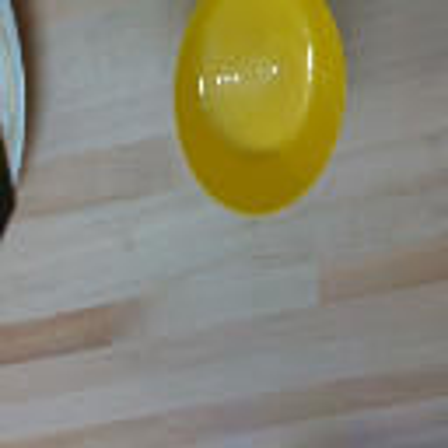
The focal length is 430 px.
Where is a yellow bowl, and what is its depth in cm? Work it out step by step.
Pixel: (260, 85)
Edges: (176, 106), (341, 106)
Apparent size = 341 − 176 = 165 px
Actual size ≈ 11.7 cm
Depth = focal length × actual size / apparent size = 430 × 11.7 / 165 = 30.5 cm
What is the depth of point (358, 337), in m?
0.414
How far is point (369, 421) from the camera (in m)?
0.453
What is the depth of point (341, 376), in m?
0.431
